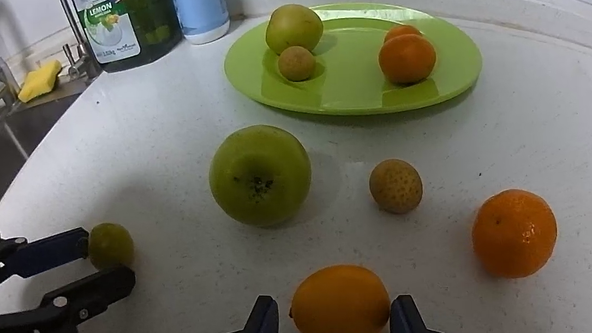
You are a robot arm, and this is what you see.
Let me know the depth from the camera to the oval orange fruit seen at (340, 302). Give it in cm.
Approximately 11.7 centimetres.
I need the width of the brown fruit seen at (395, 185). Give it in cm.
Approximately 2.7 centimetres.
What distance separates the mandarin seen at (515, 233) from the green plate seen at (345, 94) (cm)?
Approximately 15.7 centimetres.
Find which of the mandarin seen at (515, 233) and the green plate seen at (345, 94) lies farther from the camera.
The green plate.
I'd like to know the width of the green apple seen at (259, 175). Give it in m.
Approximately 0.048 metres.
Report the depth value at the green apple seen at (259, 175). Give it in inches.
Approximately 5.8 inches.
